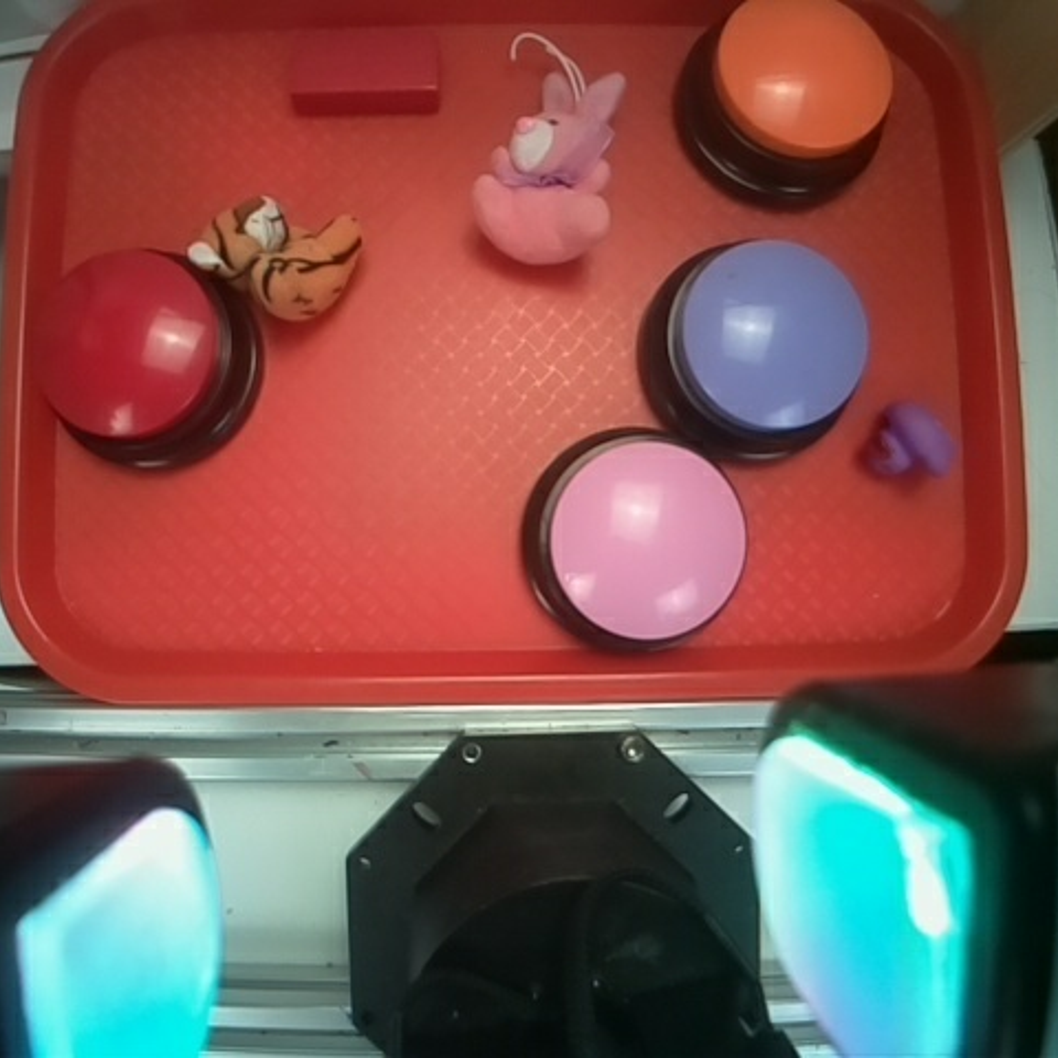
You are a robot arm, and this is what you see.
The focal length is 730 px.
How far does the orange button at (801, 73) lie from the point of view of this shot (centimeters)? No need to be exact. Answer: Approx. 27 cm.
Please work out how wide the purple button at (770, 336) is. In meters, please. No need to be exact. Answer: Approx. 0.08 m.
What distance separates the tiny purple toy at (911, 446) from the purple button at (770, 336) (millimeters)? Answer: Approx. 73 mm.
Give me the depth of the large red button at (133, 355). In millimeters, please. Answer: Approx. 265 mm.
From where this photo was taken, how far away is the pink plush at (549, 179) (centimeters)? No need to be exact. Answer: Approx. 28 cm.
